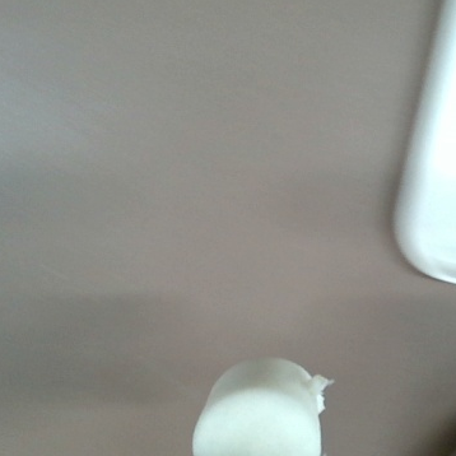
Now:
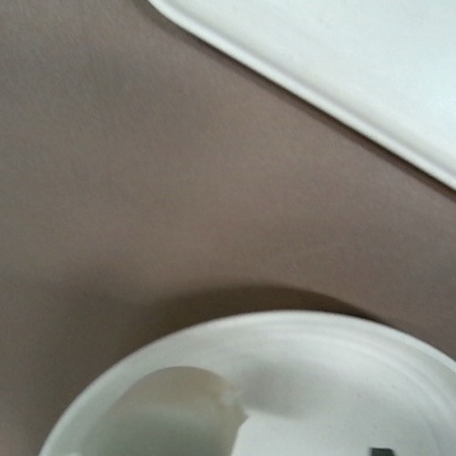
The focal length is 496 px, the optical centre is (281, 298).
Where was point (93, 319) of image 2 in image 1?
[436, 444]
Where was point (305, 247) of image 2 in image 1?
out of view
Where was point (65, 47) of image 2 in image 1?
[401, 311]
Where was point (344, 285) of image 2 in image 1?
out of view
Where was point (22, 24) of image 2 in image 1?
[377, 308]
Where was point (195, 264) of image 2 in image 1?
out of view
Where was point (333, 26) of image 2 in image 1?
out of view
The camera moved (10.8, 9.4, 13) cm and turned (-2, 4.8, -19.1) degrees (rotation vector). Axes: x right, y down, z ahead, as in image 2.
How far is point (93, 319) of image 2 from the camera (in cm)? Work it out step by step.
In image 1: (436, 444)
Lens distortion: small
Corrected for the turn = (436, 444) rotated by (2, -4.8, 19.1) degrees = (339, 458)
Parallax in x = 339 - 93 = 246 px
Pixels from centre = 339 - 281 = 58 px
Depth = (focal length · move right - pixels from centre · move ahead) / parallax = (496 · 10.8 - 58 · 13) / 246 = (5356.8 - 754) / 246 = 4602.8 / 246 = 18.7 cm
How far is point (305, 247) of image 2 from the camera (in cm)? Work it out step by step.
In image 1: out of view, so can't triangulate
Depth by eye ≈ 18.0 cm
